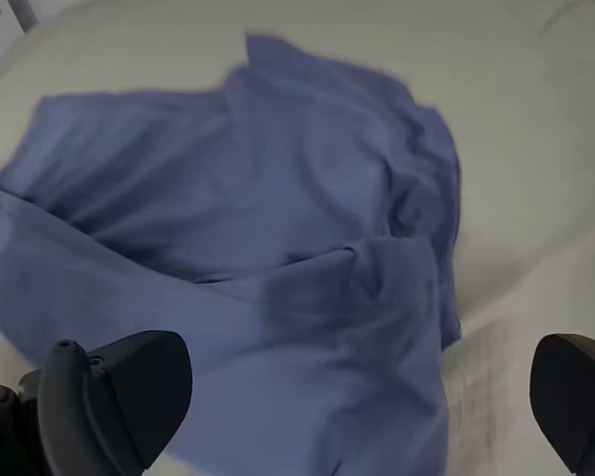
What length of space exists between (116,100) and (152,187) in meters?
0.197

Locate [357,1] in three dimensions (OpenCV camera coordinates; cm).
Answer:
(7.7, -35.7, 37.3)

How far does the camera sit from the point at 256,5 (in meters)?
0.411

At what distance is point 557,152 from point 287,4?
1.442 feet

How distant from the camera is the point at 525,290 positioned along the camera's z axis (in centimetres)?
18.1

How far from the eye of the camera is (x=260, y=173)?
245 mm

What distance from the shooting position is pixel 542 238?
190 mm

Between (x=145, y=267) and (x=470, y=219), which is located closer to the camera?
(x=470, y=219)

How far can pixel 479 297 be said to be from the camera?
0.621 ft

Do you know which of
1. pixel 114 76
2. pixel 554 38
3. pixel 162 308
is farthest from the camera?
pixel 114 76

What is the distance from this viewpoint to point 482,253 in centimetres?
20.0

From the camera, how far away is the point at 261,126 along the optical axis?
0.262m

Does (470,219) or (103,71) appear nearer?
(470,219)

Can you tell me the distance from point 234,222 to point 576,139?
1.087ft

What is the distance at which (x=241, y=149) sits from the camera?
0.259 m

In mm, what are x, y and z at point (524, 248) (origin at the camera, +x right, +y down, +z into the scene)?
(169, 13, 192)

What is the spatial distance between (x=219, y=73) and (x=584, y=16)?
66.3 centimetres

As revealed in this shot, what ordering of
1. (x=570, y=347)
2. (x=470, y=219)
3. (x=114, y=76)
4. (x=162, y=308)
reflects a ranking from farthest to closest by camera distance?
(x=114, y=76) > (x=162, y=308) > (x=470, y=219) > (x=570, y=347)

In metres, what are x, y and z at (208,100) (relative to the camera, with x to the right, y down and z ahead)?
(-0.100, -0.140, 0.303)

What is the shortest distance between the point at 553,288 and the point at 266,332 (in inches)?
8.30

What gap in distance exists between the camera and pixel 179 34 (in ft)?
1.339

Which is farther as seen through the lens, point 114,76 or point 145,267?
point 114,76

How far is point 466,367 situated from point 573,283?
109 millimetres
